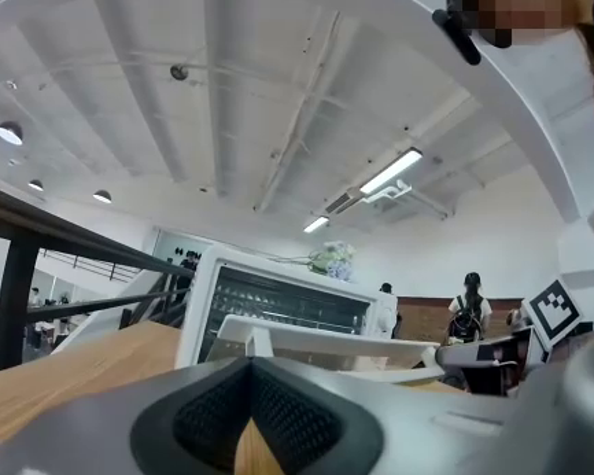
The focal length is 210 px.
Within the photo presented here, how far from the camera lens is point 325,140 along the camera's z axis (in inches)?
134.85

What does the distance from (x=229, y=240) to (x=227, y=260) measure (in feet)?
19.049

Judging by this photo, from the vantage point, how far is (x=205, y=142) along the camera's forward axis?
12.235ft

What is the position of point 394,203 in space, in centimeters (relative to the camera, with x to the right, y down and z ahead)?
(206.0, -71.8, 435.0)

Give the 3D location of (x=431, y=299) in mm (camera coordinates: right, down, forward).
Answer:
(2413, 1039, 3405)

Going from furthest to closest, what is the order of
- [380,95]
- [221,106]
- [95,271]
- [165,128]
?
[95,271] > [165,128] > [221,106] > [380,95]

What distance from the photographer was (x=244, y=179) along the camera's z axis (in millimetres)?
5196

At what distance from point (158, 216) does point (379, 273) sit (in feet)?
20.093

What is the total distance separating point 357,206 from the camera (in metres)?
4.863

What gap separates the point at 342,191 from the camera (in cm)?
470.0

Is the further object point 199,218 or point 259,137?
point 199,218

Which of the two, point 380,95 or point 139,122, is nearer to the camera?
point 380,95

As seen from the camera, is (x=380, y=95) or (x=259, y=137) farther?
(x=259, y=137)

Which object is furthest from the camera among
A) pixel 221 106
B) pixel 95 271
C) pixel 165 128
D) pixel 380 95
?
pixel 95 271

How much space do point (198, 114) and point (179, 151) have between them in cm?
159.8

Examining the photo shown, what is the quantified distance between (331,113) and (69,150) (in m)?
6.415

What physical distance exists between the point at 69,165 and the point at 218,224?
17.620ft

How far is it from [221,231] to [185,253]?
4.099 ft

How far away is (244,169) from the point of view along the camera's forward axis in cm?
478.8

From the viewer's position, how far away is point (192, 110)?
3.201m

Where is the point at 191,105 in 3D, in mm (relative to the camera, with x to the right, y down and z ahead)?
(-1752, -2423, 3075)

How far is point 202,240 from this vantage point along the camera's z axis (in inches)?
218.03

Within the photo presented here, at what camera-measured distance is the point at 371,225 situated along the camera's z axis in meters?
5.534
